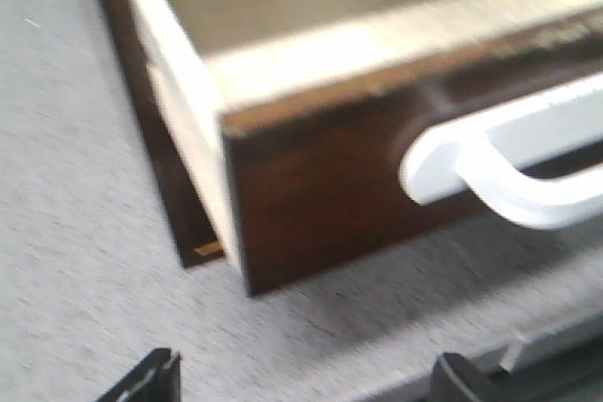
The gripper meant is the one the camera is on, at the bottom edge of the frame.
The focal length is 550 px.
Prompt: Along the gripper's pointing direction, would the white handle near (475, 151) lie beyond a 5.2cm advance? Return a boolean.
Response: True

Prompt: Compute the x-y correction (tool frame, no approach) needed to point the gripper at the white handle near (475, 151). Roughly is fine.
Response: Right by 5cm, up by 3cm.

